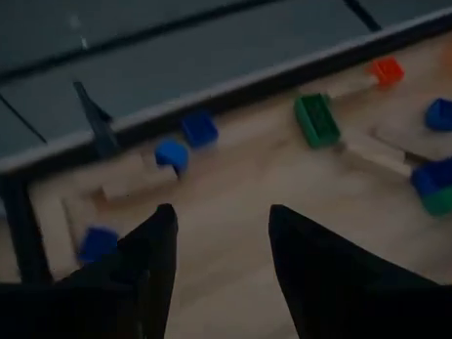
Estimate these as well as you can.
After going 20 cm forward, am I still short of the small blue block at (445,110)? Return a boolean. true
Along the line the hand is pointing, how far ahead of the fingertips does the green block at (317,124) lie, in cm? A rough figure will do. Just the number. 27
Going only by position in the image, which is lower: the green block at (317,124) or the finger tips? the finger tips
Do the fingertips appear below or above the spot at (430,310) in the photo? above
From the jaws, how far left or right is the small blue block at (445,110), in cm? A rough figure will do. right 29
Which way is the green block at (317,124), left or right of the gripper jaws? right
